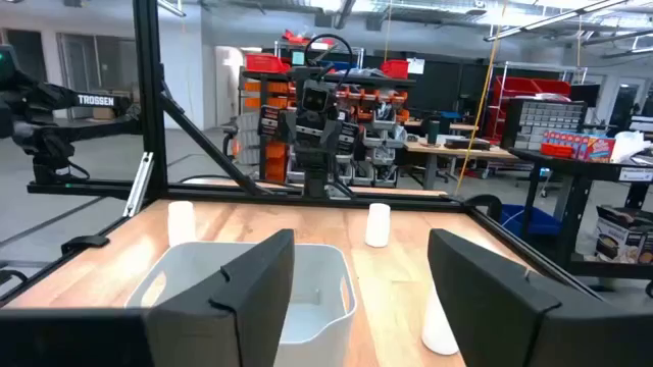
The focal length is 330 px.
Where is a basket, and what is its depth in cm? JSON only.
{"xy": [395, 66], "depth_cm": 232.3}
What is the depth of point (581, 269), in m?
2.04
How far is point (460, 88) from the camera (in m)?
4.44
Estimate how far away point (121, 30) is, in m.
4.88
